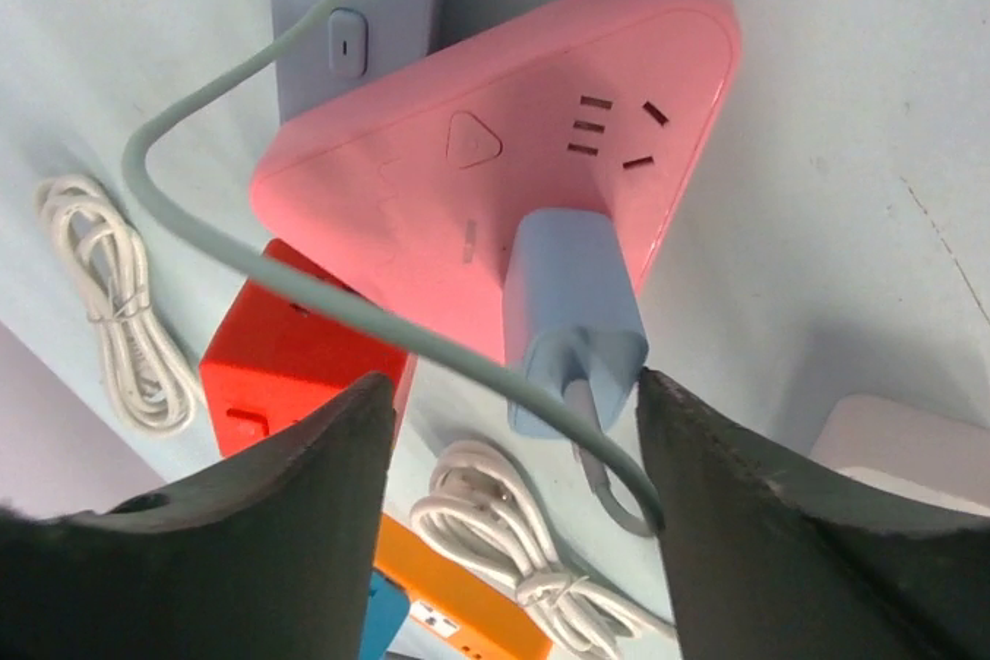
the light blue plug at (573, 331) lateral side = right
